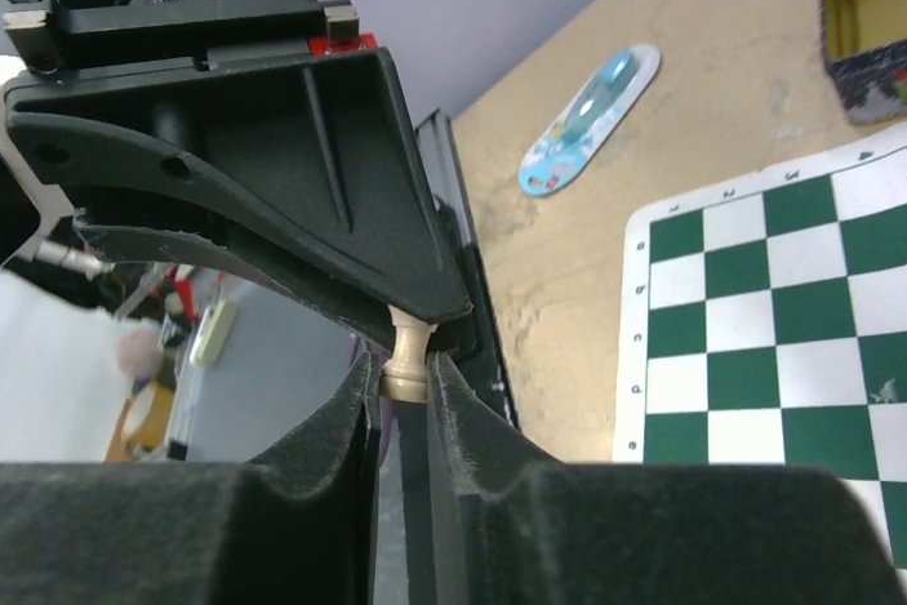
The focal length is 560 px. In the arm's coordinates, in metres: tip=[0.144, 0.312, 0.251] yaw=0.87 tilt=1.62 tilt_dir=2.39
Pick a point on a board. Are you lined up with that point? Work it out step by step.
Board: at (785, 301)
Going straight down, the gripper lands at: (738, 567)
Offset right in the image ~ 0.077 m
Offset up in the image ~ 0.128 m
Image right, in the arm's axes = (cos(yaw), sin(yaw)) = (cos(0.87), sin(0.87)) = (0.645, 0.764)
Image up, in the arm's axes = (-sin(yaw), cos(yaw)) = (-0.764, 0.645)
Move = offset right * image right + offset up * image up = 0.077 * (0.645, 0.764) + 0.128 * (-0.764, 0.645) = (-0.048, 0.141) m
New position = tip + move = (0.144, 0.312) + (-0.048, 0.141) = (0.096, 0.453) m
Distance to move = sqrt((-0.048)**2 + 0.141**2) = 0.149 m
Lined up (within 0.02 m)? 0.149 >= 0.02, so no
